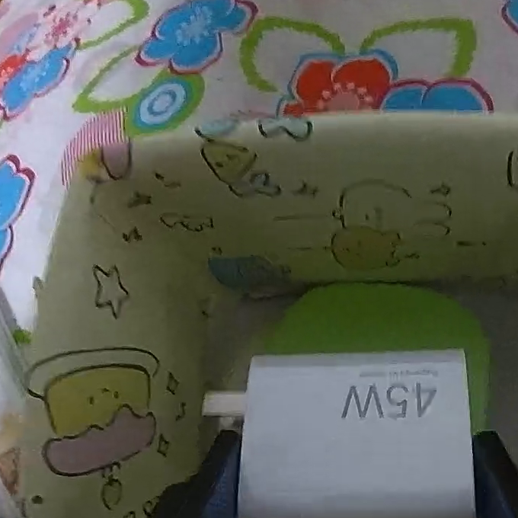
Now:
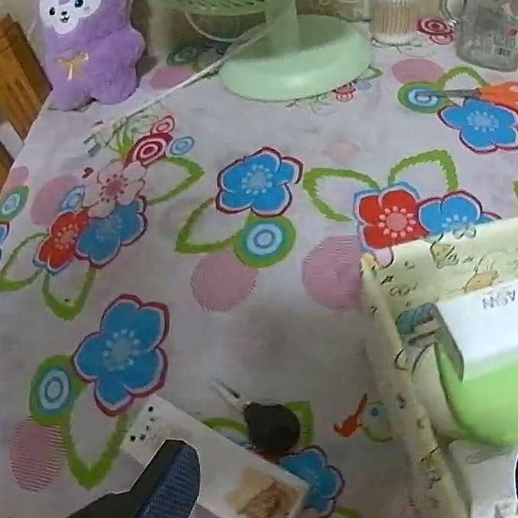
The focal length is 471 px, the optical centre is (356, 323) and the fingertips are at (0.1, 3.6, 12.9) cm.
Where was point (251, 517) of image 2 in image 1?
[0, 475]
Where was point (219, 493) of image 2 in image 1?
out of view
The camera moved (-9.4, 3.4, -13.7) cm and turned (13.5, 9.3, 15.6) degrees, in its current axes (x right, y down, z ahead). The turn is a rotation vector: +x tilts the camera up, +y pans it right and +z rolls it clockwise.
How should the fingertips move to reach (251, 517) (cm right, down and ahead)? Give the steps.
In image 1: (0, 475)
Lens distortion: too large to triangulate
Depth by eye ≈ 24.5 cm
Right of the camera ≈ -5.9 cm
Down from the camera ≈ 11.0 cm
From the fingertips = (right, down, depth) − fingertips = (-5.9, 11.0, 24.5) − (0.1, 3.6, 12.9) = (-6.0, 7.4, 11.6) cm
Between the fingers? no
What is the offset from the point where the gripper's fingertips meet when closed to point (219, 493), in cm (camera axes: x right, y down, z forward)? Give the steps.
In image 1: out of view, so can't triangulate
Depth by eye ≈ 25.1 cm
Right of the camera ≈ -7.9 cm
Down from the camera ≈ 9.8 cm
From the fingertips = (right, down, depth) − fingertips = (-7.9, 9.8, 25.1) − (0.1, 3.6, 12.9) = (-8.0, 6.2, 12.2) cm
Between the fingers? no
